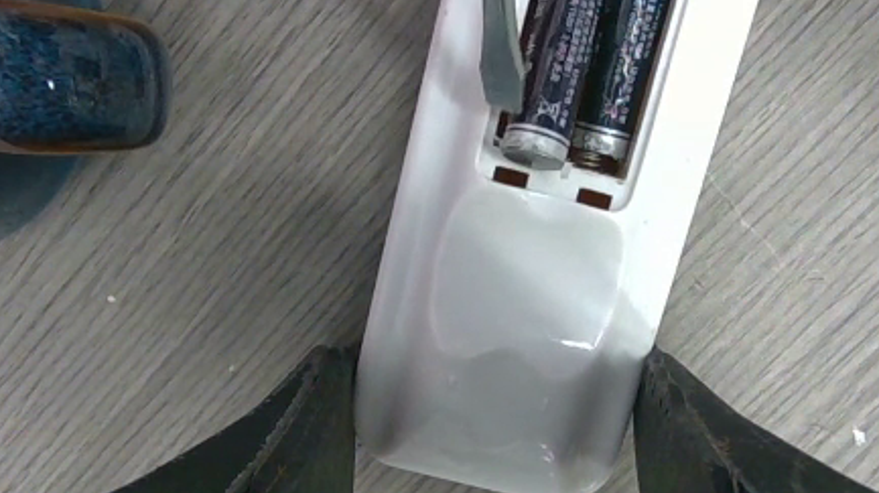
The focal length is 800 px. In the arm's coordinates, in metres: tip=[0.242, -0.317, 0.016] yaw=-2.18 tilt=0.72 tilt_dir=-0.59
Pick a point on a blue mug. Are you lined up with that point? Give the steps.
Blue mug: pixel (3, 76)
Going straight down, the gripper lands at: (499, 369)
Error right in the picture ≈ -0.045 m
Error up in the picture ≈ 0.048 m
Picture right, in the arm's axes = (cos(yaw), sin(yaw)) = (cos(-2.18), sin(-2.18)) = (-0.572, -0.820)
Picture up, in the arm's axes = (-sin(yaw), cos(yaw)) = (0.820, -0.572)
Move = error right × picture right + error up × picture up = -0.045 × (-0.572, -0.820) + 0.048 × (0.820, -0.572) = (0.065, 0.009) m
New position = tip + move = (0.242, -0.317) + (0.065, 0.009) = (0.307, -0.308) m
Distance to move = √(0.065² + 0.009²) = 0.066 m
Lined up (within 0.02 m)? 0.066 ≥ 0.02, so no
